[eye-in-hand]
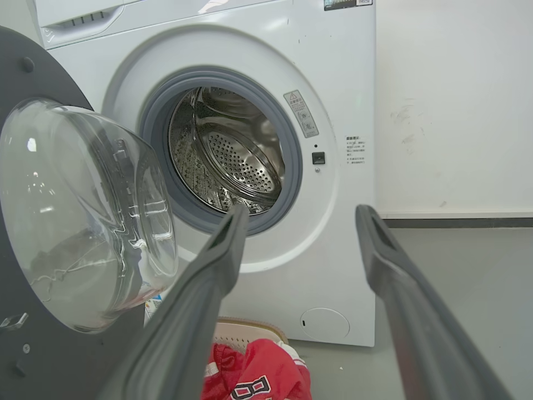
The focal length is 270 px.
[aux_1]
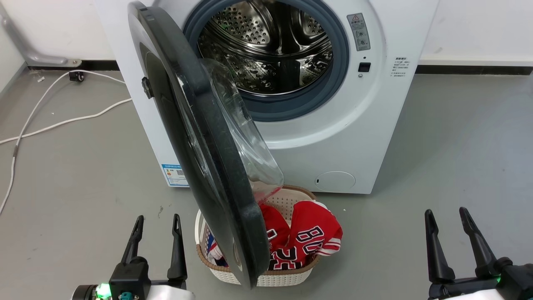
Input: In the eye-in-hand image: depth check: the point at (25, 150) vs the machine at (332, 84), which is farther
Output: the machine at (332, 84)
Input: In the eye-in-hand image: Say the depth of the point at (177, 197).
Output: approximately 640 millimeters
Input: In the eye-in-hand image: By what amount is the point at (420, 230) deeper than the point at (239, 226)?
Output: approximately 951 millimeters
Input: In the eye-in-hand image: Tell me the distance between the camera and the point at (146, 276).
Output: approximately 379 millimeters
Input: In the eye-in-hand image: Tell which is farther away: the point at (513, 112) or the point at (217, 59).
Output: the point at (513, 112)
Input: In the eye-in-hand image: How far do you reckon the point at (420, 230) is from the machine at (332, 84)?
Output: approximately 884 millimeters
